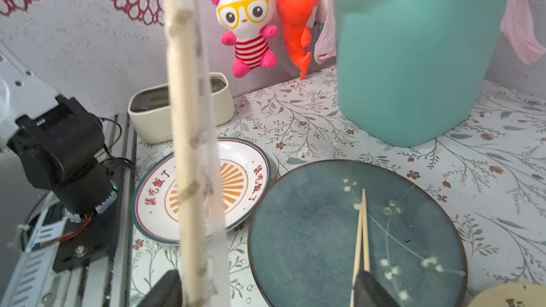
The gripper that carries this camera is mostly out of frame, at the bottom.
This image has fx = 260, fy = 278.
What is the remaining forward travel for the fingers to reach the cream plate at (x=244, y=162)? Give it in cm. 30.2 cm
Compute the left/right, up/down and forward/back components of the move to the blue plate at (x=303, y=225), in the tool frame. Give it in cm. 4.0 cm right, then 13.8 cm down, then 17.5 cm forward
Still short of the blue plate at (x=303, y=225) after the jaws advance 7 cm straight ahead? yes
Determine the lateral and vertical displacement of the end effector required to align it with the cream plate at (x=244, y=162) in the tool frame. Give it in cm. 4.2 cm left, then 13.3 cm down
